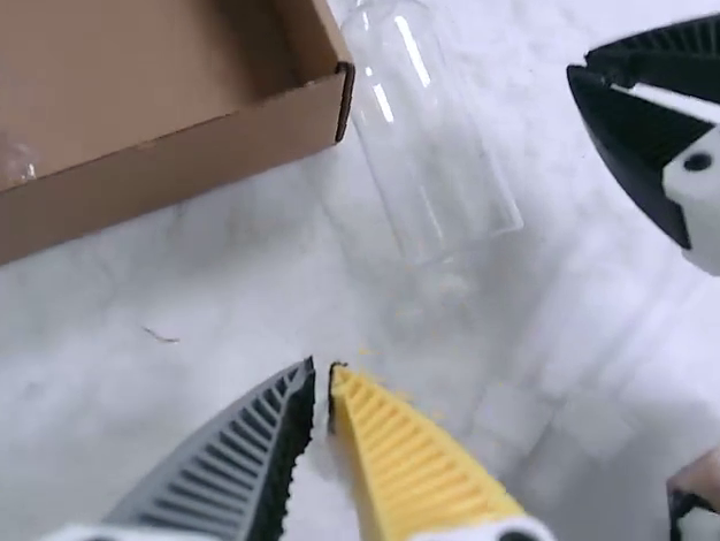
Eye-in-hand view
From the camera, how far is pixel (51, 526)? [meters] approximately 0.179 m
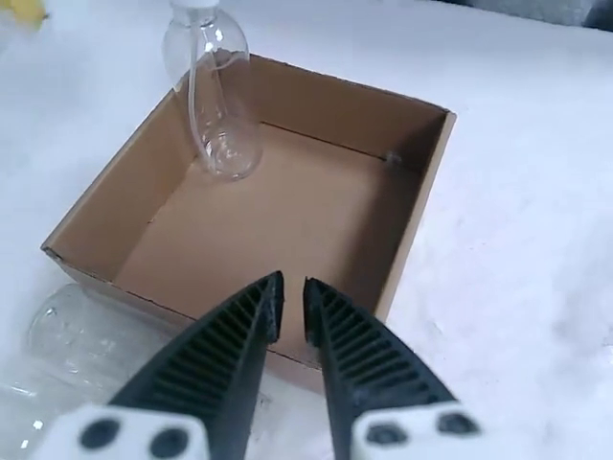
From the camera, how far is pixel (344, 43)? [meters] approximately 0.354 m
